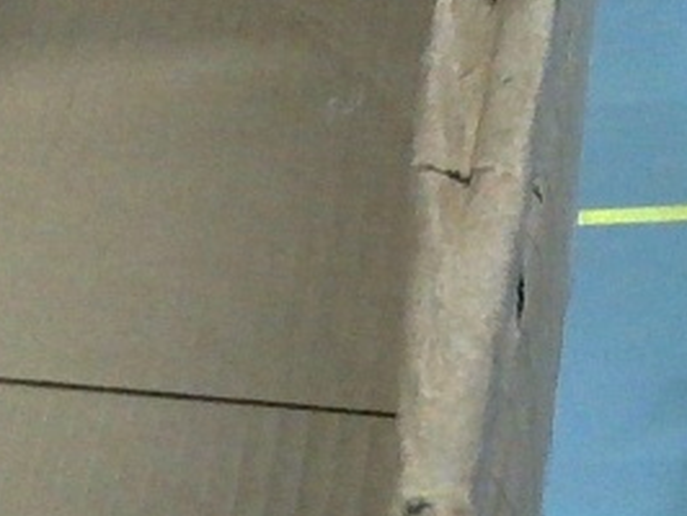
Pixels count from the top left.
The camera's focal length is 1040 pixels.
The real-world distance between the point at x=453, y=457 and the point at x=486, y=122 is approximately 2.6 cm.
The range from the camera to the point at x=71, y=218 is 30.4 cm.
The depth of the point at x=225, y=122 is 31.1 cm.
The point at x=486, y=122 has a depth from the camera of 8.0 cm.
